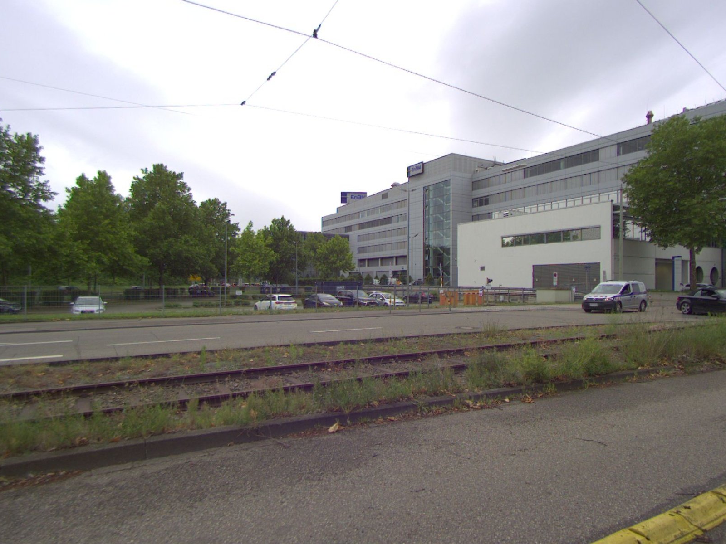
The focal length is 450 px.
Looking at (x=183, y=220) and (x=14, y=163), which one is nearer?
(x=14, y=163)

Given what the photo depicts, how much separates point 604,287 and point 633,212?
24.3 m

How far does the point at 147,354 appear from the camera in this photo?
9047 millimetres

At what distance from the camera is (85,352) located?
962 cm

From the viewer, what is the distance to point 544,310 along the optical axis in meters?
23.4

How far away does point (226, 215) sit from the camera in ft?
253

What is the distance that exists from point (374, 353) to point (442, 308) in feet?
52.5

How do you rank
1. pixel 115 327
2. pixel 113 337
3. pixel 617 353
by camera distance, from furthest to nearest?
pixel 115 327 → pixel 113 337 → pixel 617 353

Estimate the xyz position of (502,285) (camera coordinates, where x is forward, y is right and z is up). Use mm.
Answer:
(52522, 16081, -1478)

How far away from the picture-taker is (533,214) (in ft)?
191

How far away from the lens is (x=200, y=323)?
16105mm

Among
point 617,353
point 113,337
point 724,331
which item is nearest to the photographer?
point 617,353

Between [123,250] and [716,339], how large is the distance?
48757 mm

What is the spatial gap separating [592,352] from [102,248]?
48124mm

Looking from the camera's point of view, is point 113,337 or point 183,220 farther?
point 183,220

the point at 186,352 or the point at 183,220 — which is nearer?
the point at 186,352

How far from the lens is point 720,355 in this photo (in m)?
9.41

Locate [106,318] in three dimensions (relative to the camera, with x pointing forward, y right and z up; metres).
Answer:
(16.95, -10.02, -1.77)

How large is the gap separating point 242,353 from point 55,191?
35906 mm

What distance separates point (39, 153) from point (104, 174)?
34.9 ft

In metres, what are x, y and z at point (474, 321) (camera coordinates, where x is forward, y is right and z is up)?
(17.37, 4.26, -1.83)

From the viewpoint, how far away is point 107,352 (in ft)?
32.2

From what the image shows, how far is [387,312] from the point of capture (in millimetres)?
22491
